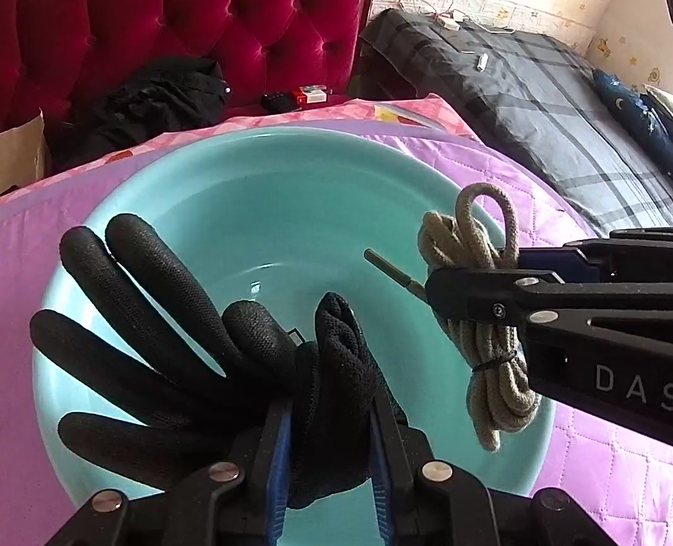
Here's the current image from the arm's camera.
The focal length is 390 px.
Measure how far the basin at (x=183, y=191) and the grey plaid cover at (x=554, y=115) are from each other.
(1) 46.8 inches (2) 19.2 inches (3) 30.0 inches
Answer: 1
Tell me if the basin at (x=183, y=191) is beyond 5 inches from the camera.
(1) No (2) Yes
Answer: 2
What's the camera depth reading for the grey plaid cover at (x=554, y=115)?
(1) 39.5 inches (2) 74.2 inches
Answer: 1
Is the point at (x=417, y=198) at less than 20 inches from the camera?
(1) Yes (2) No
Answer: 1
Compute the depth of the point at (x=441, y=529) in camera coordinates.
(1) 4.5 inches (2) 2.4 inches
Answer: 2
